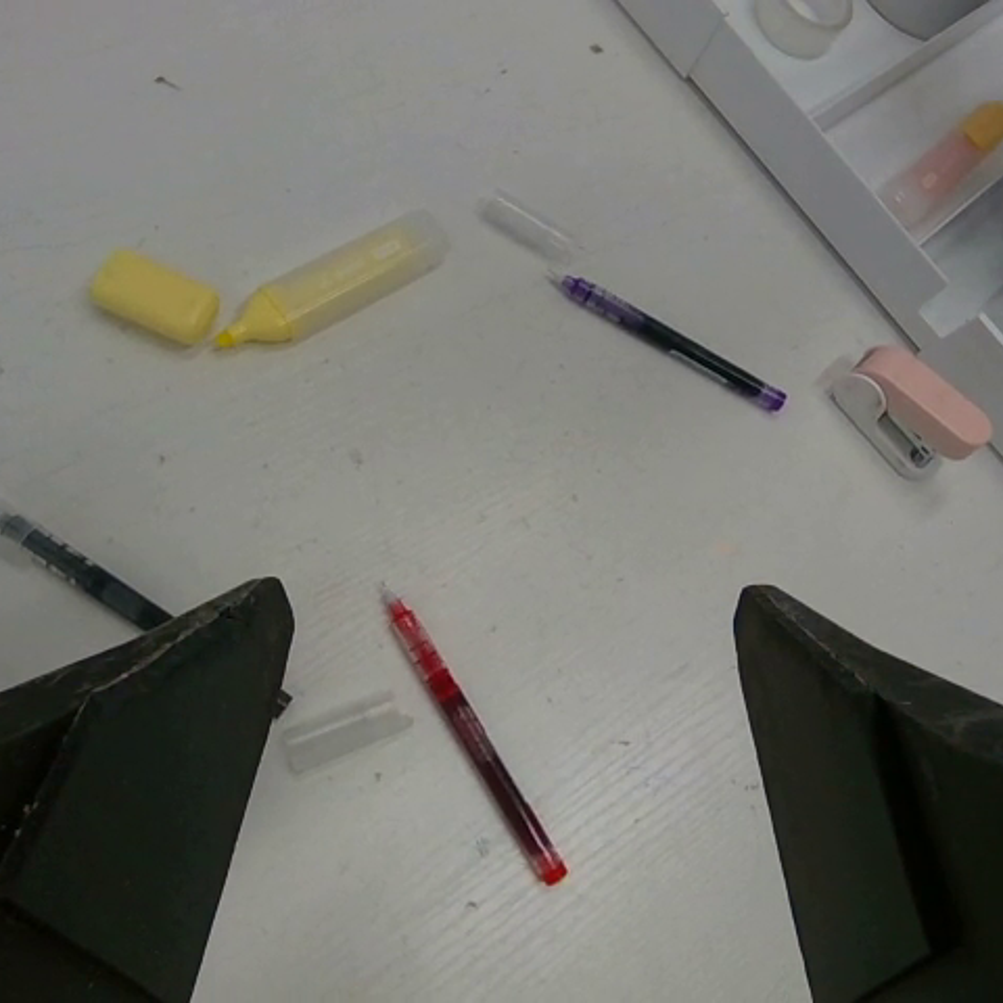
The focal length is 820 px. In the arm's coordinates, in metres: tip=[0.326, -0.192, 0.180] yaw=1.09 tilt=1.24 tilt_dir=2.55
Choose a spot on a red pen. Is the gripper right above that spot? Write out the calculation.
Red pen: at (431, 667)
Where the gripper would land: (388, 699)
Offset right in the picture: about 0.015 m
Offset up in the picture: about 0.011 m
Picture right, in the arm's axes = (cos(yaw), sin(yaw)) = (cos(1.09), sin(1.09)) = (0.462, 0.887)
Picture up, in the arm's axes = (-sin(yaw), cos(yaw)) = (-0.887, 0.462)
Move = offset right * picture right + offset up * picture up = 0.015 * (0.462, 0.887) + 0.011 * (-0.887, 0.462) = (-0.003, 0.018) m
New position = tip + move = (0.326, -0.192) + (-0.003, 0.018) = (0.323, -0.174) m
Length of the move = sqrt((-0.003)^2 + 0.018^2) = 0.018 m
Lined up (within 0.02 m)? 0.018 < 0.02, so yes
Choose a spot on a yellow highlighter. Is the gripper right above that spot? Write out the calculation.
Yellow highlighter: at (347, 281)
Where the gripper would land: (388, 699)
Offset right in the picture: about -0.028 m
Offset up in the picture: about 0.160 m
Picture right, in the arm's axes = (cos(yaw), sin(yaw)) = (cos(1.09), sin(1.09)) = (0.462, 0.887)
Picture up, in the arm's axes = (-sin(yaw), cos(yaw)) = (-0.887, 0.462)
Move = offset right * picture right + offset up * picture up = -0.028 * (0.462, 0.887) + 0.160 * (-0.887, 0.462) = (-0.155, 0.049) m
New position = tip + move = (0.326, -0.192) + (-0.155, 0.049) = (0.171, -0.143) m
Length of the move = sqrt((-0.155)^2 + 0.049^2) = 0.163 m
Lined up (within 0.02 m)? 0.163 >= 0.02, so no
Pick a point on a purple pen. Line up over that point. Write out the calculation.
Purple pen: at (588, 293)
Where the gripper would land: (388, 699)
Offset right in the picture: about 0.075 m
Offset up in the picture: about 0.177 m
Picture right, in the arm's axes = (cos(yaw), sin(yaw)) = (cos(1.09), sin(1.09)) = (0.462, 0.887)
Picture up, in the arm's axes = (-sin(yaw), cos(yaw)) = (-0.887, 0.462)
Move = offset right * picture right + offset up * picture up = 0.075 * (0.462, 0.887) + 0.177 * (-0.887, 0.462) = (-0.122, 0.148) m
New position = tip + move = (0.326, -0.192) + (-0.122, 0.148) = (0.204, -0.044) m
Length of the move = sqrt((-0.122)^2 + 0.148^2) = 0.192 m
Lined up already (within 0.02 m)? 0.192 >= 0.02, so no
